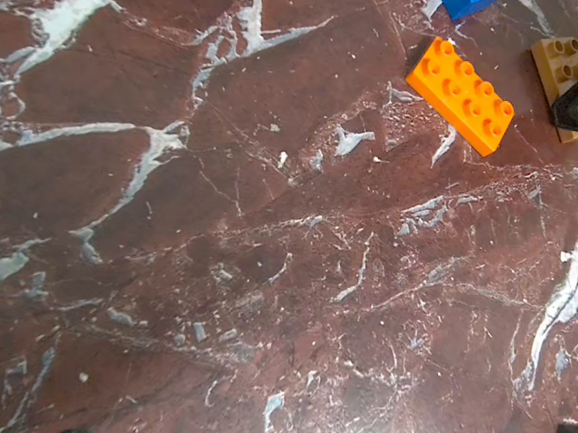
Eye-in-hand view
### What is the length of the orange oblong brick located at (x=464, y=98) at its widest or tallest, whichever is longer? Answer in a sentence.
It's about 6.3 centimeters long.

